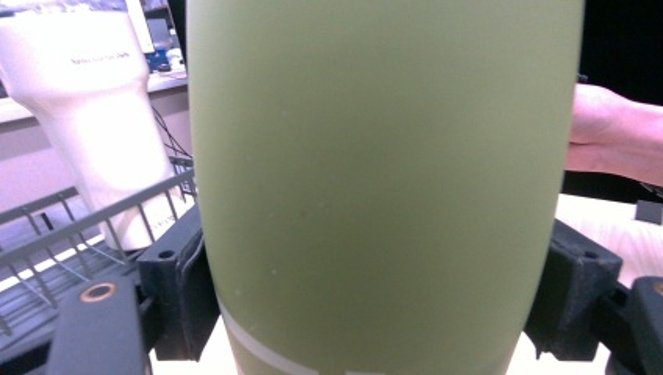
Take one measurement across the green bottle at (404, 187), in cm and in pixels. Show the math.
Actual size ≈ 6.2 cm
Endpoints: (197, 187), (559, 187)
Size in the image = 559 - 197 = 362 px
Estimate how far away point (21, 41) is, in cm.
22.2
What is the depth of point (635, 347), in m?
0.062
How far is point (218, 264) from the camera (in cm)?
6.6
